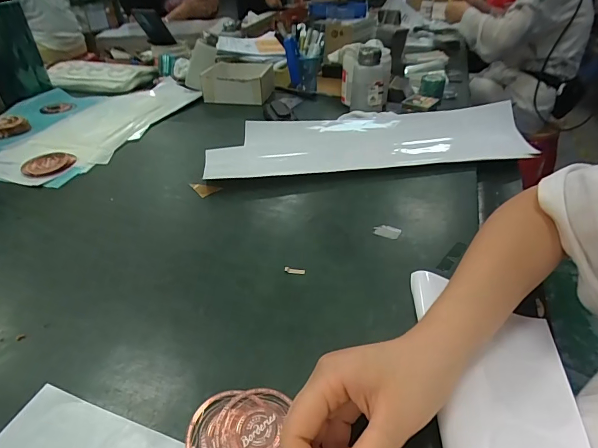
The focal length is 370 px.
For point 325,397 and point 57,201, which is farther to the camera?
point 57,201

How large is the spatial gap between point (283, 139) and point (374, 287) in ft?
1.14

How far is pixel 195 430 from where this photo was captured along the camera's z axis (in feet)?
0.87

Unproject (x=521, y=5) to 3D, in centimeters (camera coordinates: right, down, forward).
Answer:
(71.6, -70.1, 119.7)

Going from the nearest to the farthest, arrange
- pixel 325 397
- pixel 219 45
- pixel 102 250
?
pixel 325 397 → pixel 102 250 → pixel 219 45

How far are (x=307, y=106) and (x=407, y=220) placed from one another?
1.481 ft

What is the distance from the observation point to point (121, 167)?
57.8cm

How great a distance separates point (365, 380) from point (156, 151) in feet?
1.77

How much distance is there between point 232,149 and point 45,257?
312 millimetres

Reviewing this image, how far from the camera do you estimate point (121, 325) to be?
1.123 ft

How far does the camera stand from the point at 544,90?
135.1cm

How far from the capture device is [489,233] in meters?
0.32

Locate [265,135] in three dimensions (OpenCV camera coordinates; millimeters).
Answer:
(-58, -152, 641)

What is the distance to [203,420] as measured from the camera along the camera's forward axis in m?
0.27

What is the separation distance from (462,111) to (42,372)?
2.274 ft

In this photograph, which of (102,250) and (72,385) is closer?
(72,385)

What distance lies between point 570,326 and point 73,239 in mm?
1457

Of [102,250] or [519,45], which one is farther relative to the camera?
[519,45]

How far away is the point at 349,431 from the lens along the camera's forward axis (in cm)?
25.2

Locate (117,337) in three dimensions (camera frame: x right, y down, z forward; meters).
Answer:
(-0.162, 0.101, 0.332)

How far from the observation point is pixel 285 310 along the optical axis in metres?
0.35

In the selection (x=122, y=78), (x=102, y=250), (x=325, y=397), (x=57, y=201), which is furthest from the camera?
(x=122, y=78)

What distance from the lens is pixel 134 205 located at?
49.5 centimetres
